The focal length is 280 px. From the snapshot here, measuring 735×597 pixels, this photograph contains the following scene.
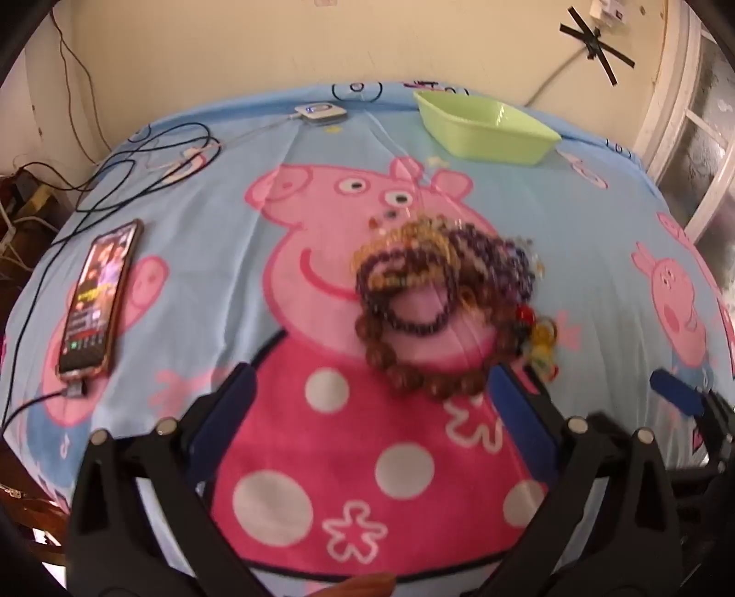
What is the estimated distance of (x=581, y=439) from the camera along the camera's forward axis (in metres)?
0.055

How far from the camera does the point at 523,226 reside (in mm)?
224

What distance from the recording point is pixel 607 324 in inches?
6.40

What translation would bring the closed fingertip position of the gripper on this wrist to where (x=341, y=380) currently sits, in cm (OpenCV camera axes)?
(-1.5, 1.2, 1.3)

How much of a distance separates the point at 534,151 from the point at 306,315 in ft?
1.071

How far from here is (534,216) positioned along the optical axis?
23.5 centimetres

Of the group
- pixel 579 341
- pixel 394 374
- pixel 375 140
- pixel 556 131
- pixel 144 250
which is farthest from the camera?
pixel 556 131

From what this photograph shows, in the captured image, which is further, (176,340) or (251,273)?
(251,273)

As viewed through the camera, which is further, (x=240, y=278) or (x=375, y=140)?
(x=375, y=140)

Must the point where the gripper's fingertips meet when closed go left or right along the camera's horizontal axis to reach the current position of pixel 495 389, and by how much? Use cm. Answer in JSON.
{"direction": "right", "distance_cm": 5.1}

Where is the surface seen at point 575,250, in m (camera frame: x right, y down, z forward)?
(0.188, -0.038, 0.210)

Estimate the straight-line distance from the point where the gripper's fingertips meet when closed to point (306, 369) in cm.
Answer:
3.9

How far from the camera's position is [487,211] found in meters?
0.233

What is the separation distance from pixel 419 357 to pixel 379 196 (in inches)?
5.85

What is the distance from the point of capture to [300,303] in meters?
0.171

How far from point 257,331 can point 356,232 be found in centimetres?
10.3

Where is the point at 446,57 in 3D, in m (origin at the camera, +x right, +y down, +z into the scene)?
(0.129, -0.399, 0.348)

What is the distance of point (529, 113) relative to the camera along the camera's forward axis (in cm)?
38.9

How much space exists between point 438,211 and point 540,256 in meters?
0.094

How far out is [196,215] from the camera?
0.222 meters

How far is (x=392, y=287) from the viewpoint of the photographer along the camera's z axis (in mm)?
164

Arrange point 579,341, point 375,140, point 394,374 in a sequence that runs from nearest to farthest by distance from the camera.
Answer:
point 394,374 < point 579,341 < point 375,140

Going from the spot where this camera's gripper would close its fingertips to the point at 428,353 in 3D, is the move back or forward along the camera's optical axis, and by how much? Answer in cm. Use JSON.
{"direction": "forward", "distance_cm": 2.3}

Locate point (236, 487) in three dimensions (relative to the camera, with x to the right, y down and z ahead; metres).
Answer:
(-0.067, 0.098, 0.106)

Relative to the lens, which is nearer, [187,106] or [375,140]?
[375,140]

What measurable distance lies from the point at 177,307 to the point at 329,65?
1.448 ft

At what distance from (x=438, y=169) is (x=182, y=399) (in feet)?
0.977
